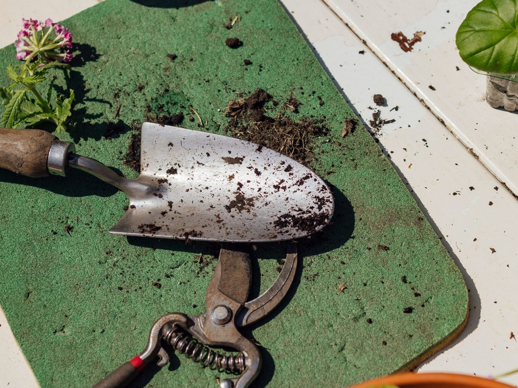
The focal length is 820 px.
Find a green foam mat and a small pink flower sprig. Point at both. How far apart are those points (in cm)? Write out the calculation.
Green foam mat: at (141, 280), depth ~ 54.2 cm
Small pink flower sprig: at (34, 73), depth ~ 57.9 cm
Gap in the image plane ~ 16.3 cm
Depth gap = 57.9 - 54.2 = 3.7 cm
Straight-line distance = sqrt(gap in the image plane**2 + depth gap**2) = sqrt(16.3**2 + 3.7**2) = 16.7 cm
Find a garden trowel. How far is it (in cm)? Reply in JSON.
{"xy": [165, 178], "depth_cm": 55.1}
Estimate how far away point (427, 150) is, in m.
0.577
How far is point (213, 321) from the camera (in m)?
0.513
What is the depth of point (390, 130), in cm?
58.4
